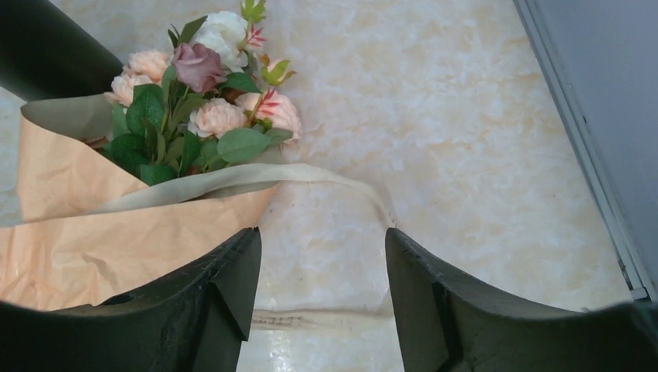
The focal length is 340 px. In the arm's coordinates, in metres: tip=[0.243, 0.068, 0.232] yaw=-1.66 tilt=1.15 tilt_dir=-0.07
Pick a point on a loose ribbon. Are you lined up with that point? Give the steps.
Loose ribbon: at (326, 172)
Where the gripper would land if lowered straight down: (328, 264)
Error right in the picture ≈ -0.003 m
Error up in the picture ≈ 0.102 m
Picture right, in the arm's axes = (cos(yaw), sin(yaw)) = (cos(-1.66), sin(-1.66)) = (-0.089, -0.996)
Picture up, in the arm's axes = (-sin(yaw), cos(yaw)) = (0.996, -0.089)
Move = error right × picture right + error up × picture up = -0.003 × (-0.089, -0.996) + 0.102 × (0.996, -0.089) = (0.102, -0.006) m
New position = tip + move = (0.243, 0.068) + (0.102, -0.006) = (0.345, 0.062) m
Distance to move = √(0.102² + (-0.006)²) = 0.102 m
Lined up (within 0.02 m)? 0.102 ≥ 0.02, so no
